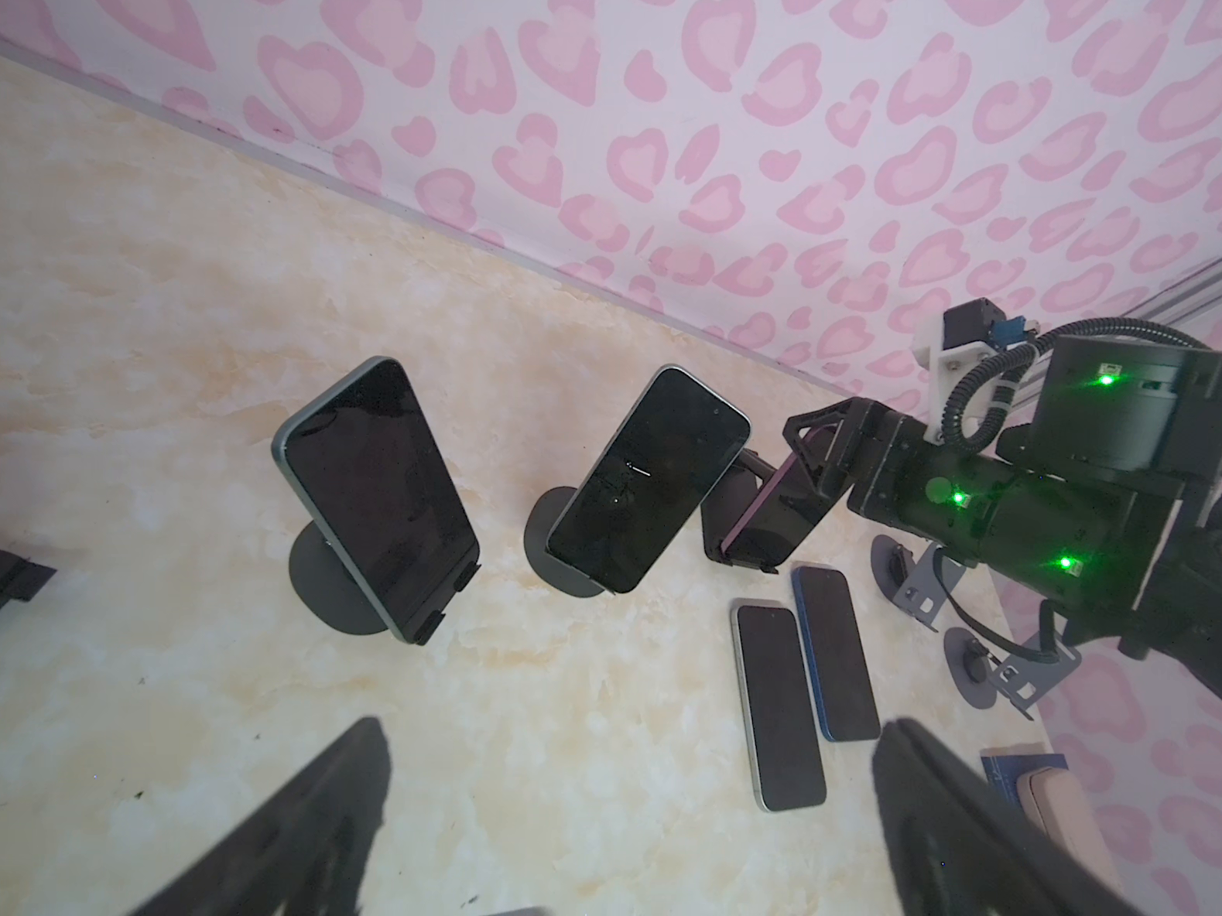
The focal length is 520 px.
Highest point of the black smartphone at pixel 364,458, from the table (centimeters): 14
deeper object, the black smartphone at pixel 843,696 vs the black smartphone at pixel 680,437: black smartphone at pixel 843,696
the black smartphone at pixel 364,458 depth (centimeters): 25
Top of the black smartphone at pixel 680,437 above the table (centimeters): 16
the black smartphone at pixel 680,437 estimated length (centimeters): 15
